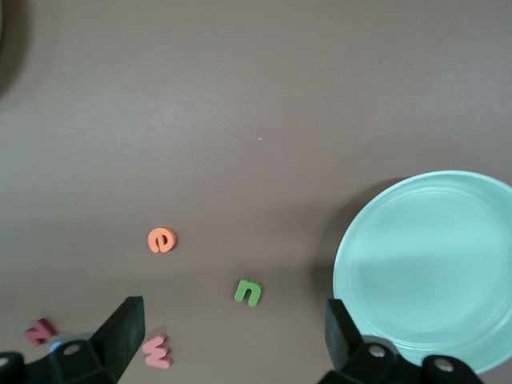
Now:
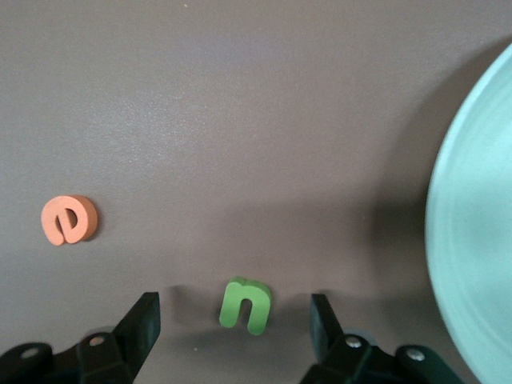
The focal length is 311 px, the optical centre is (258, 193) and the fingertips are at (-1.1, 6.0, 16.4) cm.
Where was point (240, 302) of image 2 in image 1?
[246, 290]
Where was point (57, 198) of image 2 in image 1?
[157, 228]
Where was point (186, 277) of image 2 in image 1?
[220, 274]
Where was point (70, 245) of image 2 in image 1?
[162, 253]
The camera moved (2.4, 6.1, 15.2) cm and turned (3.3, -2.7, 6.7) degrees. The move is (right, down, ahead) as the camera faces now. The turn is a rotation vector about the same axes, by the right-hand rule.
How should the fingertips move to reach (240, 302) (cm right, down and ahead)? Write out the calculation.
In image 1: (246, 290)
Lens distortion: small
With the camera's turn undone = (246, 290) rotated by (-3.3, 2.7, -6.7) degrees = (273, 310)
Disparity in x = 273 - 240 = 33 px
Pixels from centre = 273 - 258 = 15 px
Depth = (focal length * move right - pixels from centre * move ahead) / disparity = (311 * 2.4 - 15 * 15.2) / 33 = (746.4 - 228) / 33 = 518.4 / 33 = 15.7 cm
Right of the camera = (x - centre x) * depth / focal length = (240 - 258) * 15.7 / 311 = -0.9 cm
Down from the camera = (y - centre y) * depth / focal length = (302 - 193) * 15.7 / 311 = 5.5 cm
From the fingertips = (right, down, depth) - fingertips = (-0.9, 5.5, 15.7) - (-1.1, 6.0, 16.4) = (0.2, -0.5, -0.7) cm
If I closed now, would that point be between the fingertips? yes
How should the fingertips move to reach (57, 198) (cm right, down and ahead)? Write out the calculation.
In image 1: (157, 228)
Lens distortion: small
With the camera's turn undone = (157, 228) rotated by (-3.3, 2.7, -6.7) degrees = (178, 256)
Disparity in x = 178 - 57 = 121 px
Pixels from centre = 178 - 258 = -80 px
Depth = (focal length * move right - pixels from centre * move ahead) / disparity = (311 * 2.4 - (-80) * 15.2) / 121 = (746.4 - (-1216)) / 121 = 1962.4 / 121 = 16.2 cm
Right of the camera ~ -10.6 cm
Down from the camera ~ 0.3 cm
From the fingertips = (right, down, depth) - fingertips = (-10.6, 0.3, 16.2) - (-1.1, 6.0, 16.4) = (-9.5, -5.7, -0.2) cm
If I closed now, would that point be between the fingertips? no
